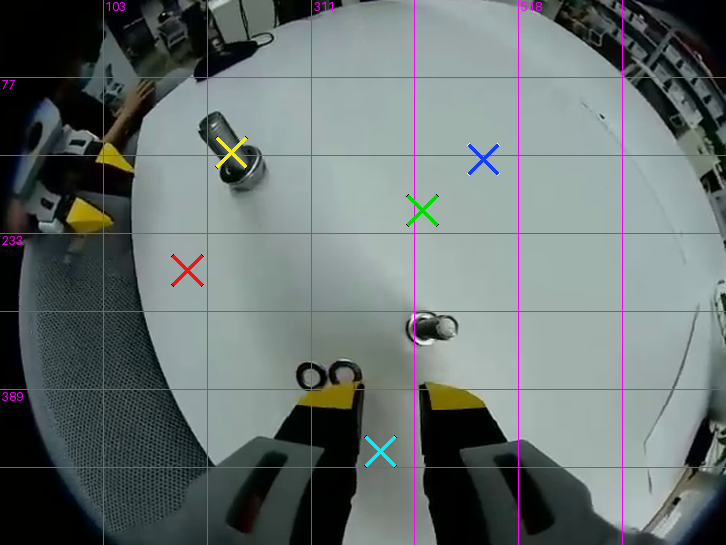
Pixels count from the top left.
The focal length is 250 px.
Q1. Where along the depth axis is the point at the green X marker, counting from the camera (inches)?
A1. 6.2

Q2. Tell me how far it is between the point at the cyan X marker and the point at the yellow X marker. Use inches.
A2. 8.5

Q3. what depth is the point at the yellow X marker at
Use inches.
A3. 5.5

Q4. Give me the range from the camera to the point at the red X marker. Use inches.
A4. 6.4

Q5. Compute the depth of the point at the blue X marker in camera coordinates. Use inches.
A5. 6.5

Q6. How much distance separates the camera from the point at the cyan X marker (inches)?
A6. 4.9

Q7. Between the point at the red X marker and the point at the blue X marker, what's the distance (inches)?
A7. 9.8

